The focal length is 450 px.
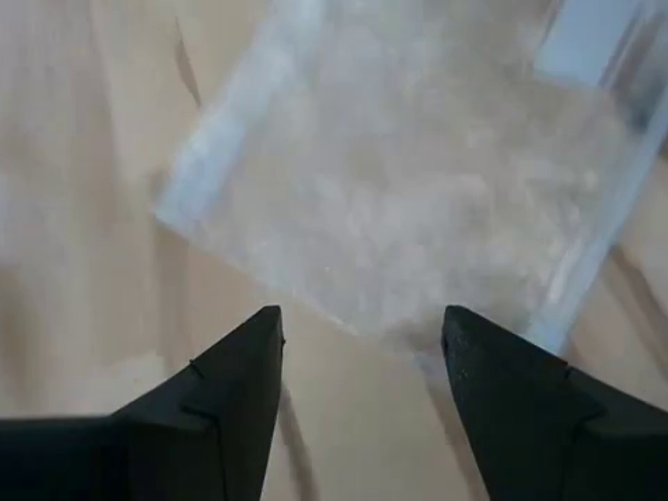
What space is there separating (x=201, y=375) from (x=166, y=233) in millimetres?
128

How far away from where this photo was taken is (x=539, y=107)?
0.153m

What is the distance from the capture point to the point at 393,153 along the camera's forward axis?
0.165 m

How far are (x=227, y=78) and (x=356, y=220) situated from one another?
0.300ft

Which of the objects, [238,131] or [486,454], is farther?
[238,131]

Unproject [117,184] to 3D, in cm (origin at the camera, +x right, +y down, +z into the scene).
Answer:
(-9.6, -2.9, 20.0)

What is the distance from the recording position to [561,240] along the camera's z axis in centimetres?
14.0

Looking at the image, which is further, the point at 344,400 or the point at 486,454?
the point at 344,400

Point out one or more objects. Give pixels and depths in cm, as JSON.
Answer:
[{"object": "bag", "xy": [404, 181], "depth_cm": 16.0}]

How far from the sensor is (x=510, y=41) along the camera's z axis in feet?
0.532

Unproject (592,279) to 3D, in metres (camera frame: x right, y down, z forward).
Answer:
(0.077, 0.008, 0.134)

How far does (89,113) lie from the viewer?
21.7 centimetres

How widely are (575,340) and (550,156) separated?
0.194 ft

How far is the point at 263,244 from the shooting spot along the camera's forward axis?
0.171 metres

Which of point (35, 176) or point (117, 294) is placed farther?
point (35, 176)

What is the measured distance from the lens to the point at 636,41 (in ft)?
0.489

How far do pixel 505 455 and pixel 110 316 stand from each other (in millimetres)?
159

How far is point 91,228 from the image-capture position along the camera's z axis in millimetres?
198
